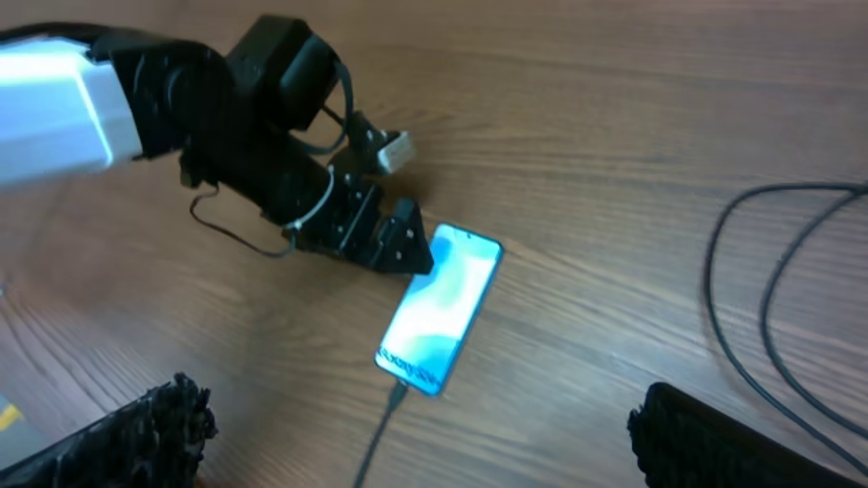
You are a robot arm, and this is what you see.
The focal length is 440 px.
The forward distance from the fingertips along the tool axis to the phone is 278 millimeters.
